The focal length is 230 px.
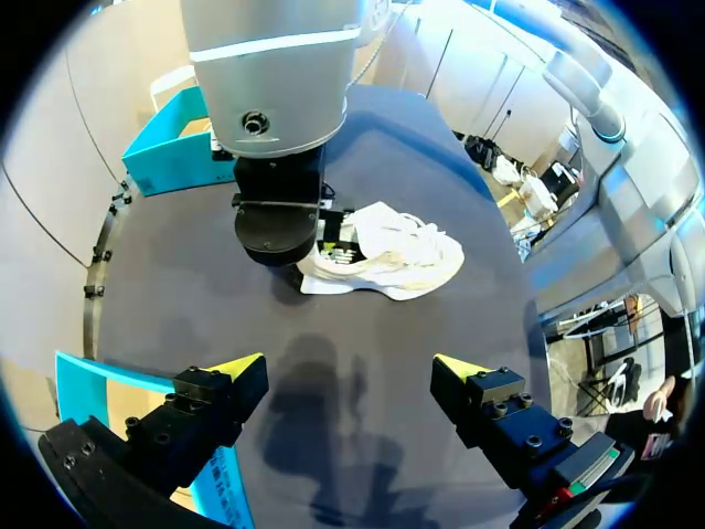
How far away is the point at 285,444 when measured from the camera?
251mm

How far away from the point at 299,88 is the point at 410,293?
0.332 meters

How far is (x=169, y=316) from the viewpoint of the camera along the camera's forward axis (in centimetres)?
30.0

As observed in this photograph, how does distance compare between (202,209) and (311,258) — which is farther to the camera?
(202,209)

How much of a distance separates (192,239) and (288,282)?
21.8cm

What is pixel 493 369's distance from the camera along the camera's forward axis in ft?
1.129

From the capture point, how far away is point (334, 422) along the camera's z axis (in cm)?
27.9

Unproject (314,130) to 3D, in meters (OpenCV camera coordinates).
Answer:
(-0.021, -0.077, 0.118)

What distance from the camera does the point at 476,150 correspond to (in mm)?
1960

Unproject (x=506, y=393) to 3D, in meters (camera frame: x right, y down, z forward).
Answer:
(0.054, 0.045, 0.059)

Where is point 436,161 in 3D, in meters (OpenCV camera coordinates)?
(0.237, -0.291, 0.585)

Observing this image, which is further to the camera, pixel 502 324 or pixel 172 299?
pixel 502 324

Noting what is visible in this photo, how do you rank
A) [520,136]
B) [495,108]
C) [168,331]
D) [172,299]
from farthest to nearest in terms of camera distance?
[520,136]
[495,108]
[172,299]
[168,331]

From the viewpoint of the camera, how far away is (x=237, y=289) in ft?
1.131

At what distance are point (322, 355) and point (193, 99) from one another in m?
0.835

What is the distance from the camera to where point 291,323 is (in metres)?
0.337

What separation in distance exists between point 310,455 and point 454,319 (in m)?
0.325

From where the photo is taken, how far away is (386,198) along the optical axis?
48.2 centimetres

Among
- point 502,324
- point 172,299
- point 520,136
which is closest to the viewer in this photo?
point 172,299

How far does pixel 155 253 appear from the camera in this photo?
342 millimetres

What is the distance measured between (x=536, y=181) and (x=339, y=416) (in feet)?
9.026

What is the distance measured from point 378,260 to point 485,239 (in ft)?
1.117

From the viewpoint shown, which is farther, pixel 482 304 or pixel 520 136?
pixel 520 136
